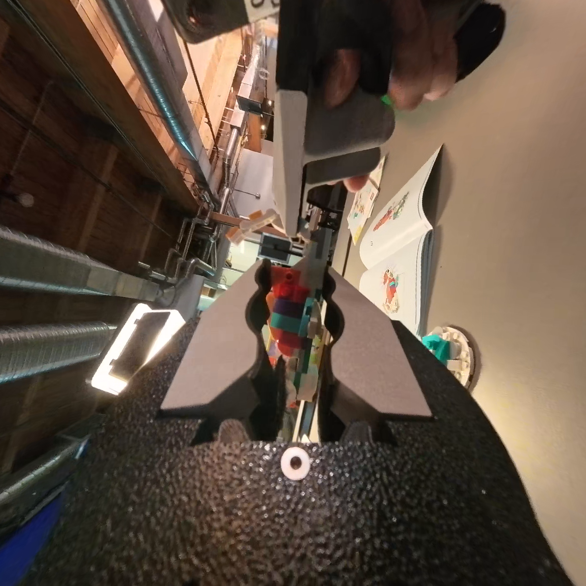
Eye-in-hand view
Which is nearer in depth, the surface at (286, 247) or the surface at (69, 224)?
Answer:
Comparing the surface at (286, 247) and the surface at (69, 224), the smaller distance from the camera belongs to the surface at (286, 247).
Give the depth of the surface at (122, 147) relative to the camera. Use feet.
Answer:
The distance between the lens and the surface at (122, 147) is 11ft.
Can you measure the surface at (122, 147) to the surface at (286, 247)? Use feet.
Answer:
Going straight from the surface at (122, 147) to the surface at (286, 247) covers 9ft.
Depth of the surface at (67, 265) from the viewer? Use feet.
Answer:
Along the camera's viewing axis, the surface at (67, 265) is 8ft out.
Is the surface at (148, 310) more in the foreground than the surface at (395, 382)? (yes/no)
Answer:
No
